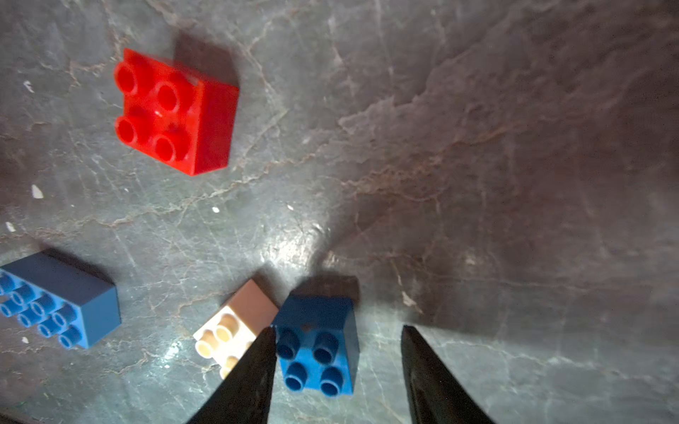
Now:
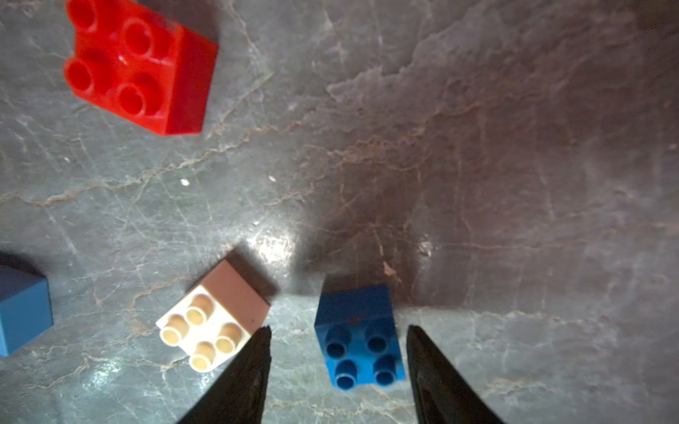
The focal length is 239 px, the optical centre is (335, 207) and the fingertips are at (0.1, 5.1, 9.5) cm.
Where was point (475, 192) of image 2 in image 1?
[504, 224]
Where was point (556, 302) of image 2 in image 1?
[614, 353]
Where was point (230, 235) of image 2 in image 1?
[255, 258]
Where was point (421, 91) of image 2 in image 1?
[436, 119]
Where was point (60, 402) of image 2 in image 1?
[128, 387]
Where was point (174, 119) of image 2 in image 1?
[201, 159]
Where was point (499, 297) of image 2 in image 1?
[538, 339]
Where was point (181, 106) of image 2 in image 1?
[207, 146]
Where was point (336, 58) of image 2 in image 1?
[347, 92]
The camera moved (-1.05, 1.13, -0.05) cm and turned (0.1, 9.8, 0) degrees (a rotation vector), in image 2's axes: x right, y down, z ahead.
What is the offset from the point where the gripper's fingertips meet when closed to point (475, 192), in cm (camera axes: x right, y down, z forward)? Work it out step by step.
Match in image 1: (504, 224)
Lens distortion: small
Without the rotation = (504, 224) rotated by (-0.1, -9.8, 0) degrees = (449, 223)
Shift in y = 223 − 192 = 31 px
Pixels from centre = 223 − 207 = 16 px
Depth = (focal length × move down − pixels from centre × move ahead) ÷ shift = (239 × 1.13 − 16 × (-0.05)) ÷ 31 = (270.07 − (-0.8)) ÷ 31 = 270.87 ÷ 31 = 8.7 cm
Right of the camera = (x − centre x) × depth ÷ focal length = (475 − 335) × 8.7 ÷ 239 = 5.1 cm
Down from the camera = (y − centre y) × depth ÷ focal length = (192 − 207) × 8.7 ÷ 239 = -0.5 cm
From the fingertips = (right, down, depth) − fingertips = (5.1, -0.5, 8.7) − (0.1, 5.1, 9.5) = (5.0, -5.6, -0.8) cm
Would the fingertips close on that exact spot? no
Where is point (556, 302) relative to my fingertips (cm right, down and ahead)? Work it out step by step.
Match in image 1: (614, 353)
Lens distortion: small
Without the rotation = (614, 353) rotated by (-0.1, -9.8, 0) degrees = (533, 331)
Shift in y = 331 − 302 = 29 px
Pixels from centre = 331 − 207 = 124 px
Depth = (focal length × move down − pixels from centre × move ahead) ÷ shift = (239 × 1.13 − 124 × (-0.05)) ÷ 29 = (270.07 − (-6.2)) ÷ 29 = 276.27 ÷ 29 = 9.5 cm
Right of the camera ≈ 8.9 cm
Down from the camera ≈ 3.5 cm
From the fingertips = (right, down, depth) − fingertips = (8.9, 3.5, 9.5) − (0.1, 5.1, 9.5) = (8.8, -1.6, 0.0) cm
Would the fingertips close on that exact spot? no
